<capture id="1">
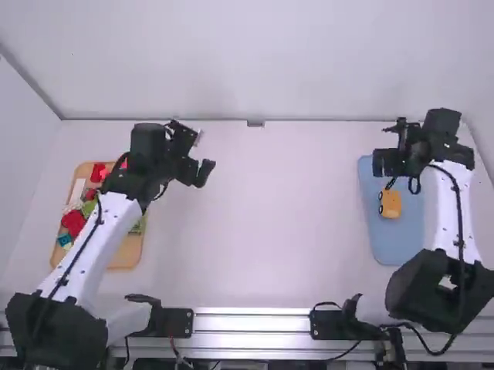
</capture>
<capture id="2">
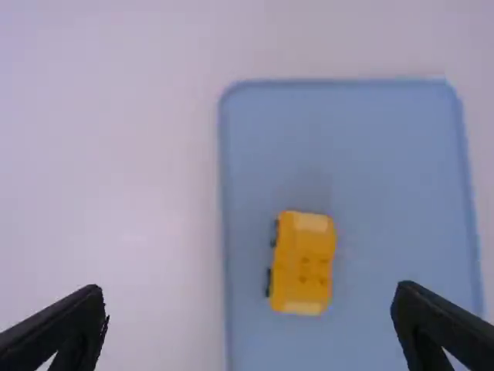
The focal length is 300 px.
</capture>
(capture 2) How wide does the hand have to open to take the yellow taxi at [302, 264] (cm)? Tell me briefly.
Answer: The span of the yellow taxi at [302, 264] from edge to edge is 5.6 centimetres.
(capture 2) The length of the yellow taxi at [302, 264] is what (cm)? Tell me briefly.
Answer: A ruler laid along the yellow taxi at [302, 264] would read about 9.3 centimetres.
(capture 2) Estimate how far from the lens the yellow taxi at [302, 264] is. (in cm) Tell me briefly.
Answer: The yellow taxi at [302, 264] has a depth from the camera of 26.4 centimetres.
